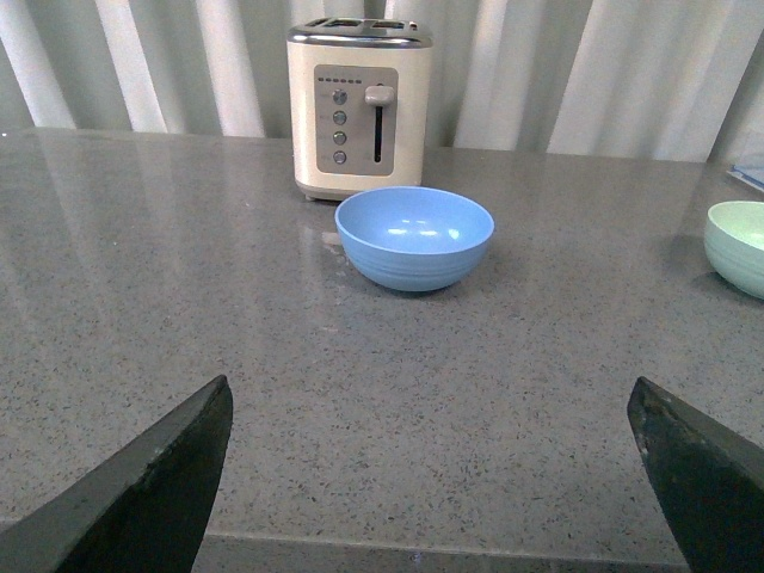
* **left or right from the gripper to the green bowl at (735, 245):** right
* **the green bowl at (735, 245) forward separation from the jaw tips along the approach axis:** 283 mm
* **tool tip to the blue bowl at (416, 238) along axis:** 352 mm
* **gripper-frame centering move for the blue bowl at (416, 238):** 25 mm right and 116 mm down
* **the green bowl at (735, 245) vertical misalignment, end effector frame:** 92 mm down
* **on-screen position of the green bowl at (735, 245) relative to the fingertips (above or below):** above
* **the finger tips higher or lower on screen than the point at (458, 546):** higher
